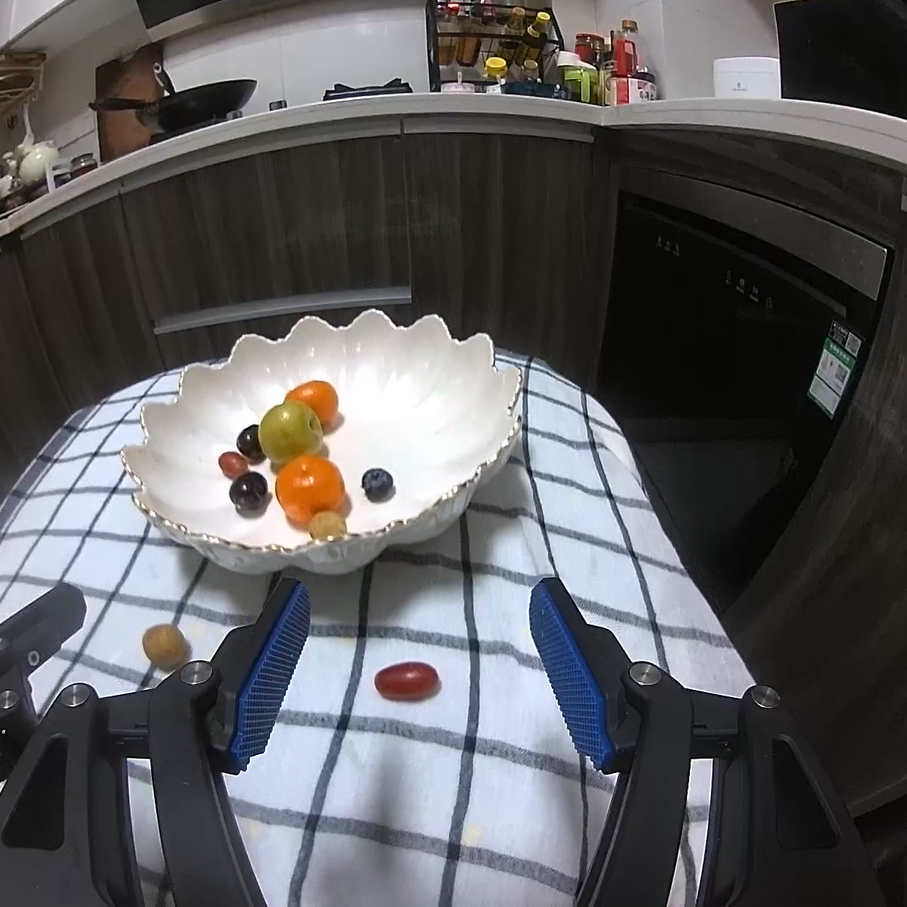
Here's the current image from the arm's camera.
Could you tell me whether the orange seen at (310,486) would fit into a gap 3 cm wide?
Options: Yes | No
No
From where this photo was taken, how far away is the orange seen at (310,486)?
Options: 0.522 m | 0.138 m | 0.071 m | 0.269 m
0.269 m
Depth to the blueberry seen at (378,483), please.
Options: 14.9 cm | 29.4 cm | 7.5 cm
29.4 cm
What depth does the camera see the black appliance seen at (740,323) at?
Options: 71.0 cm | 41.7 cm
41.7 cm
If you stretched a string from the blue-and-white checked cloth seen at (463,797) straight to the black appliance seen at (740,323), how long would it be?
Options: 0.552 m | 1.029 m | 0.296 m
0.552 m
